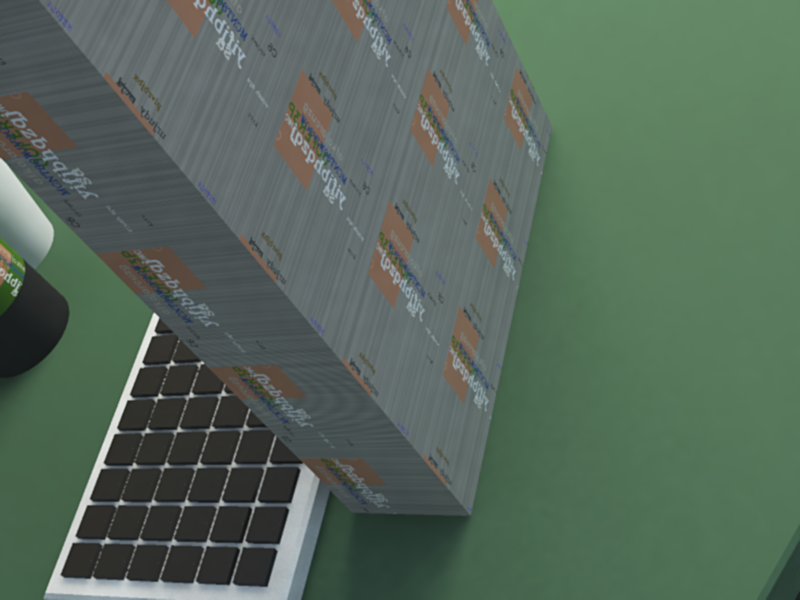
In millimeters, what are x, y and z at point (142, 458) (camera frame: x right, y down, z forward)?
(-121, 75, 563)

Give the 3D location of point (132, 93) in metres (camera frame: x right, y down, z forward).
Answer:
(-0.071, -0.055, 0.316)

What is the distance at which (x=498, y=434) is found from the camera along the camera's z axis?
1.662 ft

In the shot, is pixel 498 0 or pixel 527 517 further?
pixel 498 0

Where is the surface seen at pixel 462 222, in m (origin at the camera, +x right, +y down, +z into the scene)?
(0.026, -0.032, 0.498)

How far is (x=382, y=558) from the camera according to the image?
49.5 centimetres

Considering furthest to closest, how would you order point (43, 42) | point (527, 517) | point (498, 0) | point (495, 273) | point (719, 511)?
point (498, 0) → point (495, 273) → point (527, 517) → point (719, 511) → point (43, 42)

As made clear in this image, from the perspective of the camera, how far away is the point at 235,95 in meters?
0.358

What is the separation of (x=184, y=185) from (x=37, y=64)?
0.173 feet

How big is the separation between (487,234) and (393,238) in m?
0.088

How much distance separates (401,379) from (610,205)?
16.7cm

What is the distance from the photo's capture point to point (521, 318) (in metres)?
0.538

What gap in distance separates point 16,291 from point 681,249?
0.350 metres

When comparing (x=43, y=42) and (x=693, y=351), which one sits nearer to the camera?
(x=43, y=42)

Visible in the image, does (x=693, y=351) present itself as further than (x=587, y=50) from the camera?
No

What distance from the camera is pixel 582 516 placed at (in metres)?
0.467

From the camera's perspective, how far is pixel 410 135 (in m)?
0.460

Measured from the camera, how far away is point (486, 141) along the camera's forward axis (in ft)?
1.724

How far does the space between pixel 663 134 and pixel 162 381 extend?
271 mm

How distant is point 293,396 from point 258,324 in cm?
4.8

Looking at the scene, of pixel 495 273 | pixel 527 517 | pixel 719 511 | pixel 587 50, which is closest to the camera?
pixel 719 511

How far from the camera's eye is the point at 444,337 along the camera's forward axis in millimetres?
476

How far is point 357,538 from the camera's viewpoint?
50.6 centimetres
